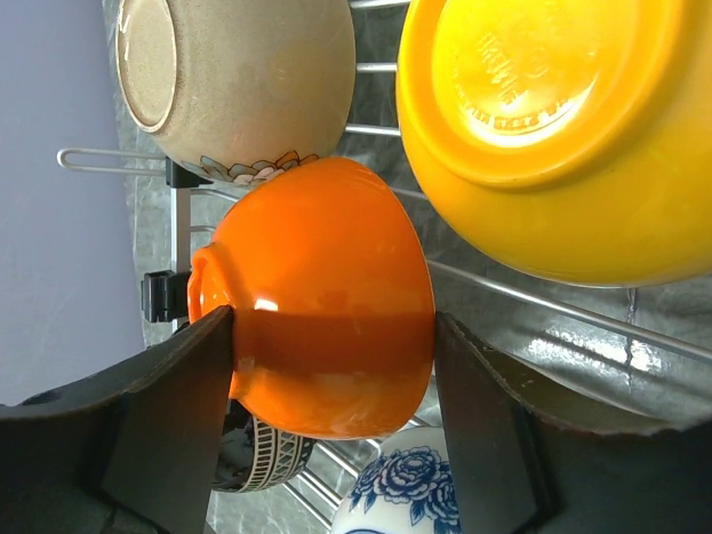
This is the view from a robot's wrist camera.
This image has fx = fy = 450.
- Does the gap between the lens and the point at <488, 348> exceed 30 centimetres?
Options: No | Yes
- No
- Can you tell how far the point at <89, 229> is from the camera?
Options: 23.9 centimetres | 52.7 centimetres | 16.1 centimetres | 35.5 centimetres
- 52.7 centimetres
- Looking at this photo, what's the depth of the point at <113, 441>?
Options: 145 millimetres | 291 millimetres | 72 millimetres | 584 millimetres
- 72 millimetres
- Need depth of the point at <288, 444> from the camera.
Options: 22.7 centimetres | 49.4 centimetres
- 22.7 centimetres
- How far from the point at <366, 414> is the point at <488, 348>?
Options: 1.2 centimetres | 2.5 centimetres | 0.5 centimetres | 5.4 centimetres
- 5.4 centimetres
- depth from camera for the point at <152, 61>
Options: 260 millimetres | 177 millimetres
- 177 millimetres
